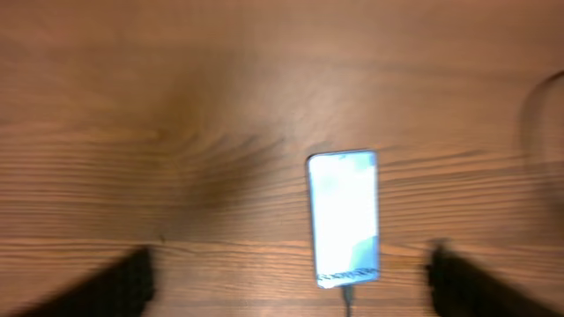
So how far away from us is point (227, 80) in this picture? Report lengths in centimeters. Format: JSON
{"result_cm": 30}
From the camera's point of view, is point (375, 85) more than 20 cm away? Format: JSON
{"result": true}
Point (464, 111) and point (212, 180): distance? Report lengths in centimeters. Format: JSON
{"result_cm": 30}
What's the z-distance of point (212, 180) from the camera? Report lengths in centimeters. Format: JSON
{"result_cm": 31}
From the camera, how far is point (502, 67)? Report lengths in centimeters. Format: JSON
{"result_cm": 33}
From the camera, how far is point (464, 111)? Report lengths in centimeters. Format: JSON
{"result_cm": 33}
